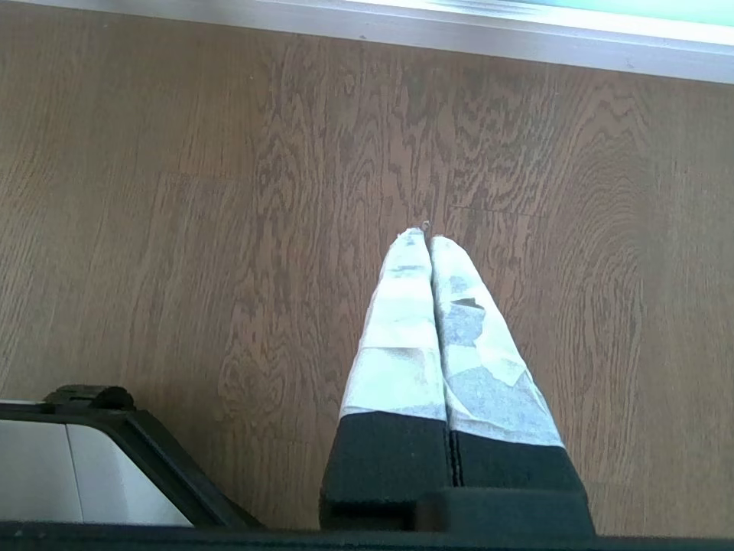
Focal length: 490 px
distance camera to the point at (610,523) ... 62.5 cm
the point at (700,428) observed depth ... 64.1 cm
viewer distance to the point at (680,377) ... 64.5 cm
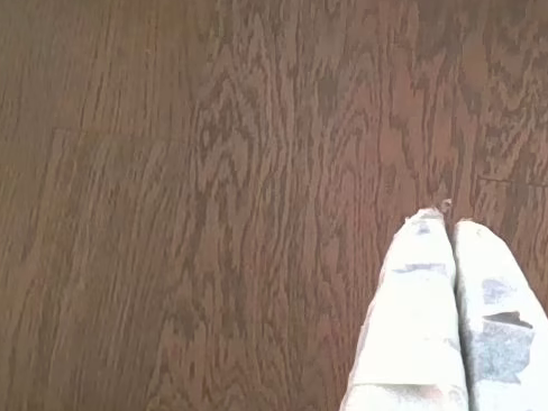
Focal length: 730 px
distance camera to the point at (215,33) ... 73.7 cm
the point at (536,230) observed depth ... 64.5 cm
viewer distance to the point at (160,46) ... 74.3 cm
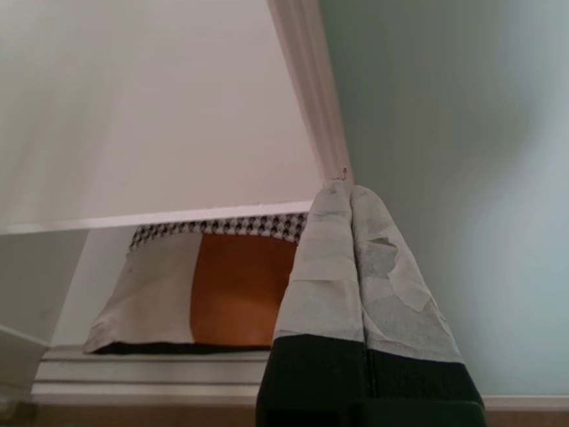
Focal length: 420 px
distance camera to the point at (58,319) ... 93.8 cm
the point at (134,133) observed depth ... 43.4 cm
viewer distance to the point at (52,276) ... 93.1 cm
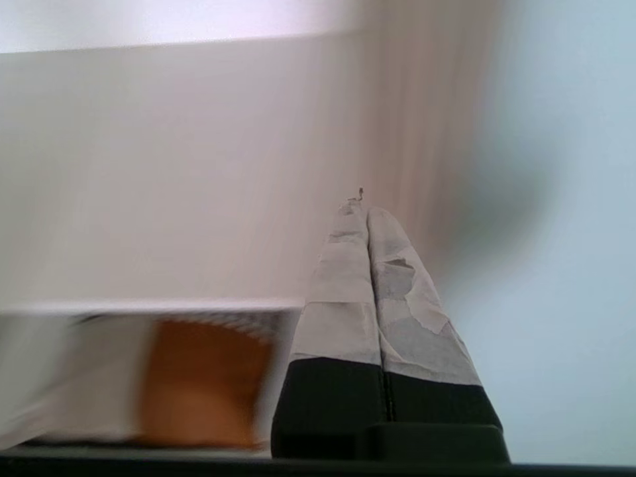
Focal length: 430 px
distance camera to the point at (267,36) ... 58.6 cm
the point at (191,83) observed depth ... 55.0 cm
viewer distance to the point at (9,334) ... 89.6 cm
